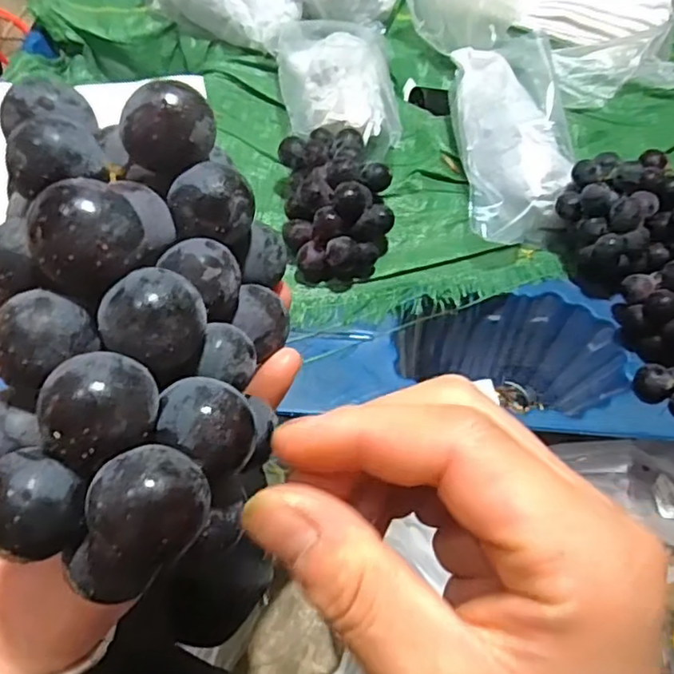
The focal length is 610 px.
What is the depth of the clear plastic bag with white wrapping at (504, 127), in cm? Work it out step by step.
Edge pixels: (503, 43), (540, 247)
Actual span ~ 22.8 cm
Apparent span = sqrt((540 - 503)**2 + (247 - 43)**2) = 207 px
Depth = focal length * actual span / apparent span = 610 * 22.8 / 207 = 67.2 cm
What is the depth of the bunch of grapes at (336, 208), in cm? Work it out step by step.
Edge pixels: (339, 130), (339, 291)
Actual span ~ 16.5 cm
Apparent span = 291 - 130 = 161 px
Depth = focal length * actual span / apparent span = 610 * 16.5 / 161 = 62.5 cm
